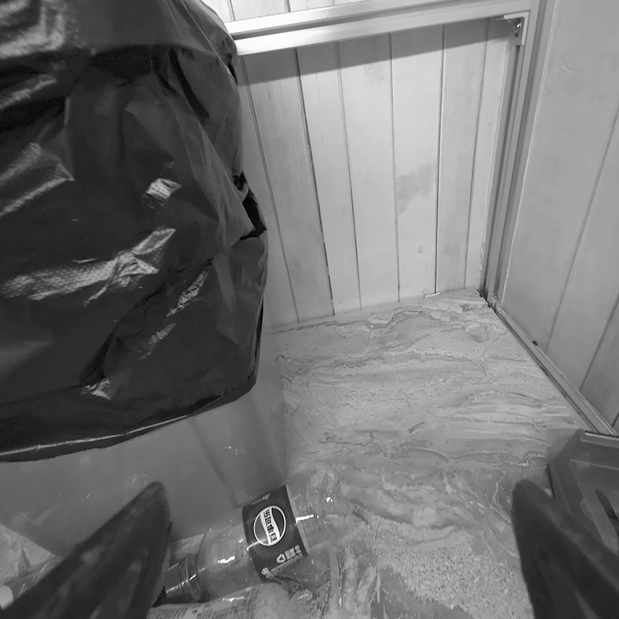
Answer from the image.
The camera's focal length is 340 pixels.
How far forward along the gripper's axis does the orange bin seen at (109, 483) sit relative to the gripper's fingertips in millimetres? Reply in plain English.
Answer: 123 mm along the approach axis.
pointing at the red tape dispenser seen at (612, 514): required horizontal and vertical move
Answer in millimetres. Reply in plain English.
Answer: Jog 215 mm right and 169 mm down.
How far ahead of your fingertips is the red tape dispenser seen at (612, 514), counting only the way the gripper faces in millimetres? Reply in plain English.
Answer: 106 mm forward.
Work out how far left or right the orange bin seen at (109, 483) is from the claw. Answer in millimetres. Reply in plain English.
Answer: 177 mm left or so.
